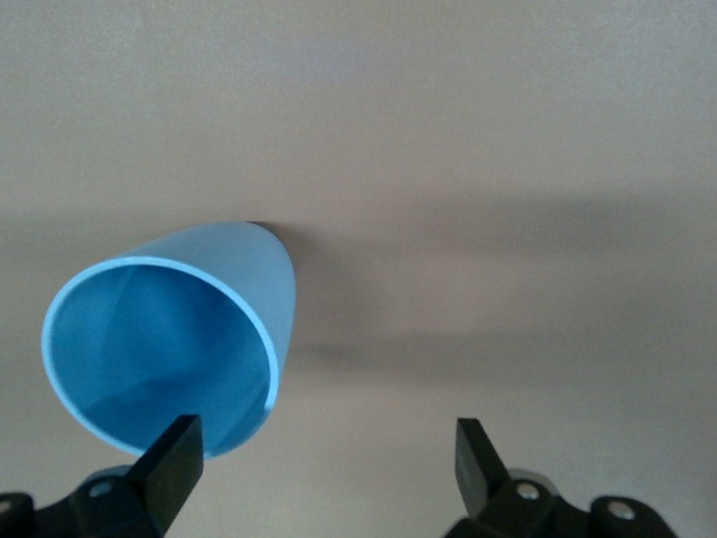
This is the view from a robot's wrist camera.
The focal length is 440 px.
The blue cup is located 9.6 cm from the end effector's fingertips.
